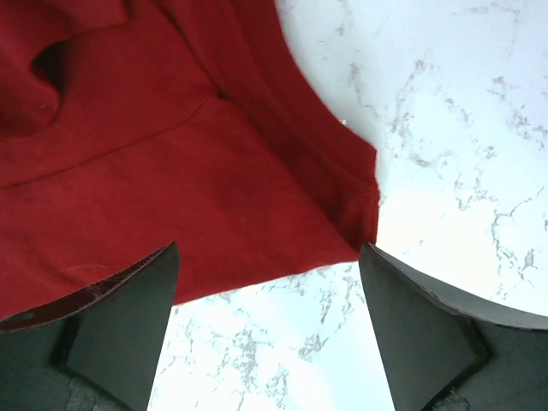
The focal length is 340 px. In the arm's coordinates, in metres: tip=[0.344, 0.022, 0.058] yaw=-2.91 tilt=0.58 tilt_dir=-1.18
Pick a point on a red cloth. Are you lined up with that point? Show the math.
Red cloth: at (169, 123)
Spot straight below the gripper: (276, 220)
Error right in the image ≈ -0.056 m
Error up in the image ≈ 0.053 m
Image right, in the arm's axes = (cos(yaw), sin(yaw)) = (cos(-2.91), sin(-2.91)) = (-0.973, -0.230)
Image up, in the arm's axes = (-sin(yaw), cos(yaw)) = (0.230, -0.973)
Move = error right · image right + error up · image up = -0.056 · (-0.973, -0.230) + 0.053 · (0.230, -0.973) = (0.067, -0.039) m
Target = tip + move = (0.344, 0.022) + (0.067, -0.039) = (0.411, -0.017) m
Distance to move = √(0.067² + (-0.039)²) = 0.078 m
Lined up (within 0.02 m)? 0.078 ≥ 0.02, so no
